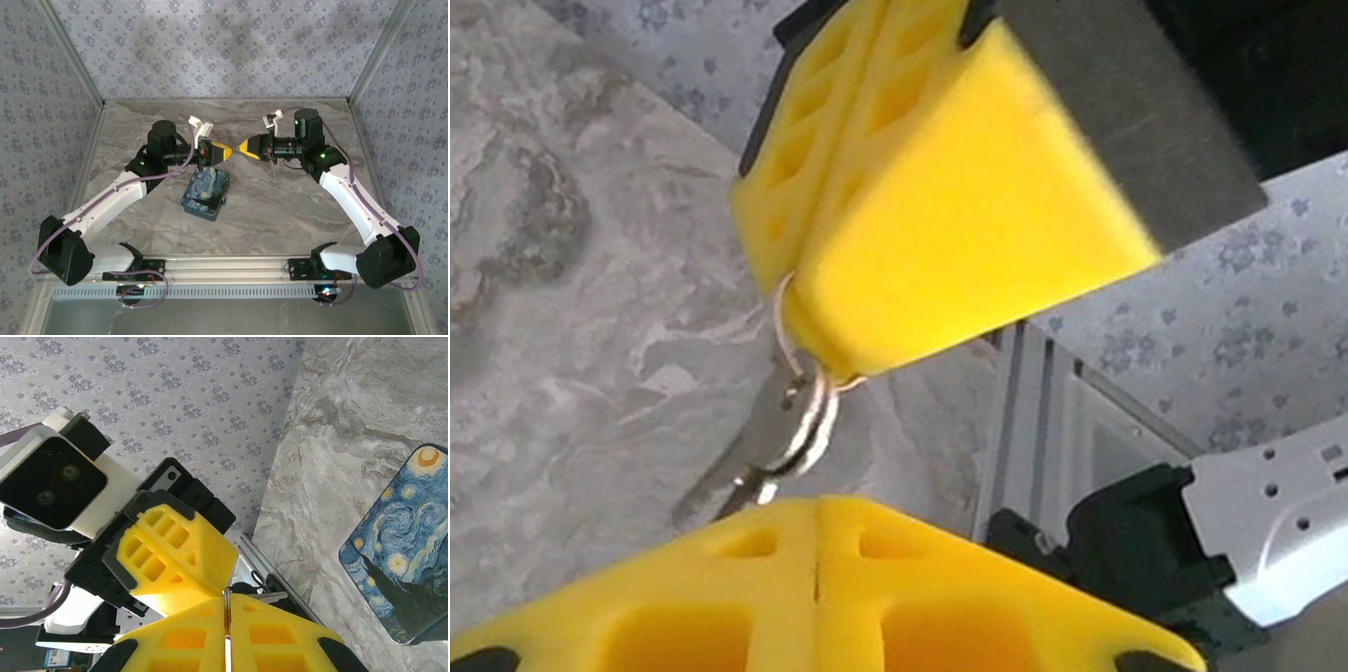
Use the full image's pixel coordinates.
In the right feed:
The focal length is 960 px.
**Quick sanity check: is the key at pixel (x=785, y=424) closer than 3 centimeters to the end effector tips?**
Yes

